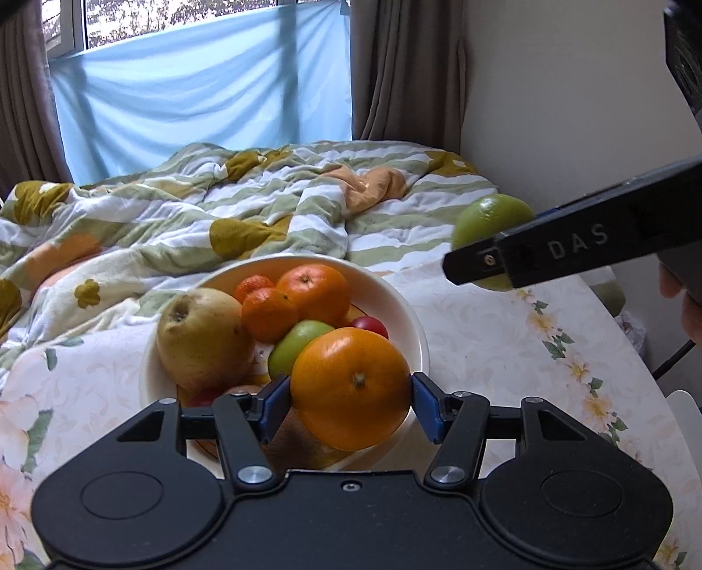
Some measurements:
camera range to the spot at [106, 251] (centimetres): 62
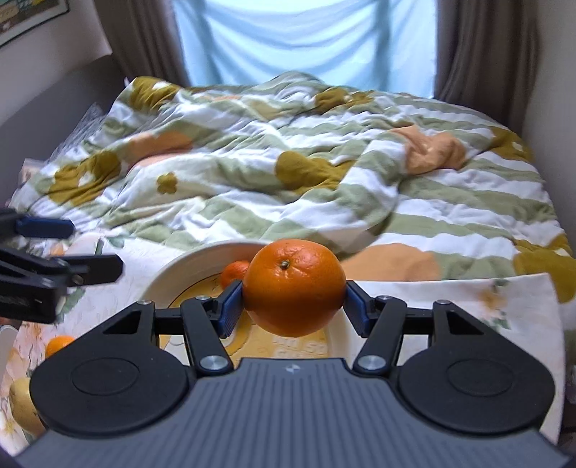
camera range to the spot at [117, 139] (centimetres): 85
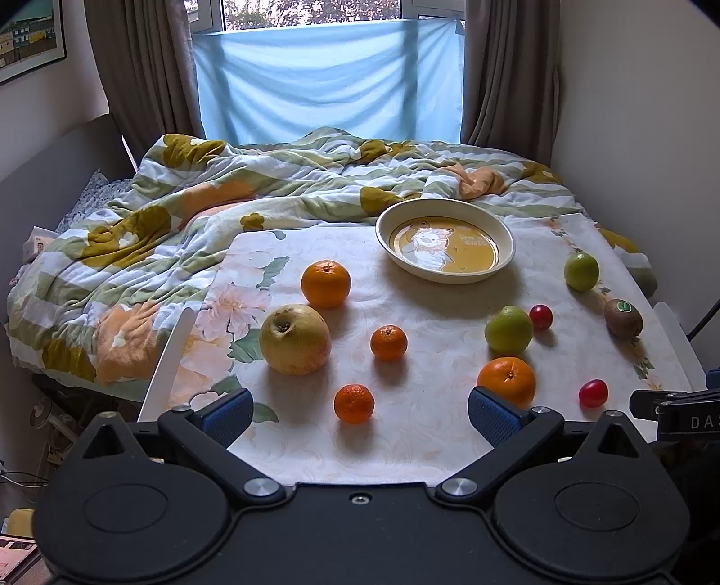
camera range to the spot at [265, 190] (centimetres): 97
